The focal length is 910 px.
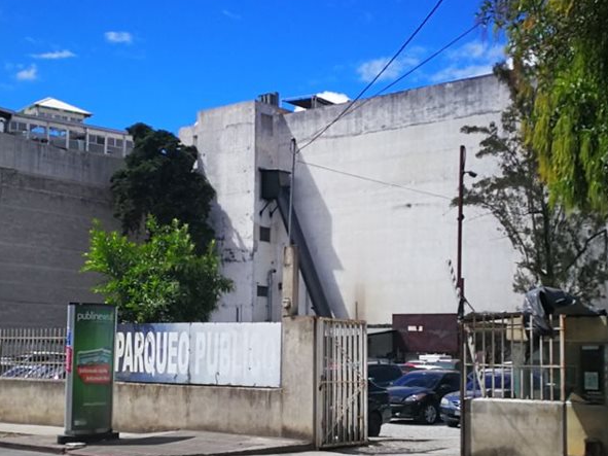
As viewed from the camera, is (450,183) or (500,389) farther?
(450,183)

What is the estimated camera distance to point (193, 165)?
203ft

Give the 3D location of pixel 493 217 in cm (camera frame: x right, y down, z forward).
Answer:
(1064, -55, 5182)

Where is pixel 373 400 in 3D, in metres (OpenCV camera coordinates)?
(1.66, 4.13, 21.66)

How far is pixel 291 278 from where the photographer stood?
689 inches

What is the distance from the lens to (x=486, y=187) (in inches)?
1780

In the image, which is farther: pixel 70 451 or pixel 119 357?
pixel 119 357

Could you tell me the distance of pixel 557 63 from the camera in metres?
10.5

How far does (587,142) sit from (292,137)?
173ft

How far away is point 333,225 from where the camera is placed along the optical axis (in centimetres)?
5992

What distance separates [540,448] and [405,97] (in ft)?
149

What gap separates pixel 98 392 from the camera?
16.9 metres

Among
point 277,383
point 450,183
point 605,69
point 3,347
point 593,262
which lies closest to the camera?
point 605,69

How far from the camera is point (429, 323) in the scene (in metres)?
54.1

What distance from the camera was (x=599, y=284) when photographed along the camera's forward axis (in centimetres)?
4434

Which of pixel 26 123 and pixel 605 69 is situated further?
pixel 26 123

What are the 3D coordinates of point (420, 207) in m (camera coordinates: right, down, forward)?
(7.08, -1.23, 56.10)

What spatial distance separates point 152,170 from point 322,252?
12.4 m

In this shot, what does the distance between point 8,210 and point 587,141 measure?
49.8 m

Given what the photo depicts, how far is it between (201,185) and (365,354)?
43878 mm

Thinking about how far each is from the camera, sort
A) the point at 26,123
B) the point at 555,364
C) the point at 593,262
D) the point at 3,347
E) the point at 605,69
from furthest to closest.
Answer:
the point at 26,123 → the point at 593,262 → the point at 3,347 → the point at 555,364 → the point at 605,69

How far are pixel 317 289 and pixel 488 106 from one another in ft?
52.4

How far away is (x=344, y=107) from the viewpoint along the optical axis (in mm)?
62164
